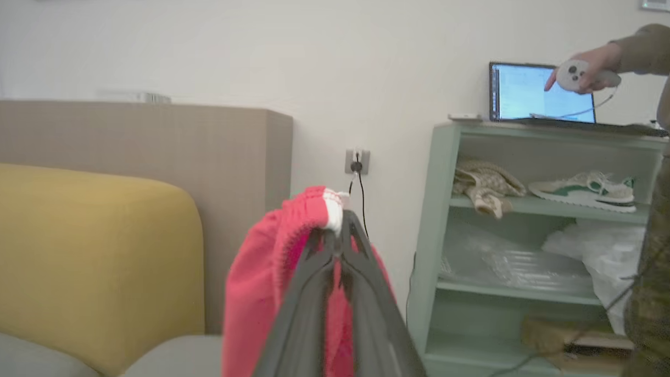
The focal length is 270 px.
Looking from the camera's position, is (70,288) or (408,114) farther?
(408,114)

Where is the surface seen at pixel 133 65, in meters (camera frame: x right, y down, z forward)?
(-0.788, -0.484, 1.040)

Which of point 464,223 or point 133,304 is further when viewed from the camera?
point 464,223

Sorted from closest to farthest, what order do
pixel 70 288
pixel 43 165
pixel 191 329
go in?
pixel 70 288 < pixel 191 329 < pixel 43 165

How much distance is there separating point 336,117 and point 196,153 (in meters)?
0.475

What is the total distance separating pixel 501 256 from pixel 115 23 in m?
1.666

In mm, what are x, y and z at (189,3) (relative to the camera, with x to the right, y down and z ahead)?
(-529, -672, 970)

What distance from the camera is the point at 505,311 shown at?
990 millimetres

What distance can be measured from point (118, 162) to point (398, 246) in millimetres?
1010

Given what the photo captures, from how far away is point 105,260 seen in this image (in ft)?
1.795

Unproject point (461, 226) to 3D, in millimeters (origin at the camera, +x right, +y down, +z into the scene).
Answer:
(453, 135, 949)

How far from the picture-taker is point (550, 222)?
92.5cm

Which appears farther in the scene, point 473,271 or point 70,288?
point 473,271

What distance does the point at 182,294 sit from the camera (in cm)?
73.6

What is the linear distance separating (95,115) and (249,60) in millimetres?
526

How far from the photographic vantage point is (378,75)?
928mm

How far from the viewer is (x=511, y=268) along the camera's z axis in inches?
32.80

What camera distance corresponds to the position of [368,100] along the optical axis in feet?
3.103

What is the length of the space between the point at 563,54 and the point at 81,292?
1478mm

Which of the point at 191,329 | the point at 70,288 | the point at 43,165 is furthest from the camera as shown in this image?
the point at 43,165

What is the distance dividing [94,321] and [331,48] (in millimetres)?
1000

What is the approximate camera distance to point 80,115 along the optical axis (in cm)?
84.0

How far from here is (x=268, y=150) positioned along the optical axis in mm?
800
